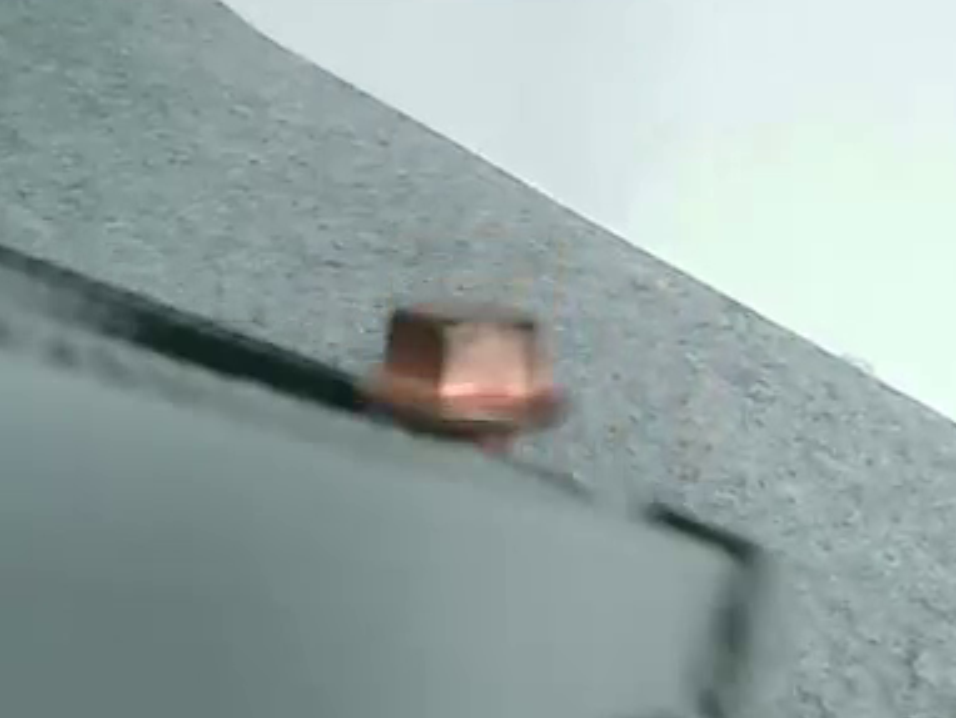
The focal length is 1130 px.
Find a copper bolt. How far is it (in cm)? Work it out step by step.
Pixel: (464, 369)
Opposite edges: (464, 308), (464, 436)
Apparent span = 436 - 308 = 128 px
Real span ≈ 1.2 cm
Depth = focal length * real span / apparent span = 1130 * 1.2 / 128 = 10.6 cm
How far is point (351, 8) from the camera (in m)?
0.607
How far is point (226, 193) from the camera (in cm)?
47.7
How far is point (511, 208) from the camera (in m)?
0.537
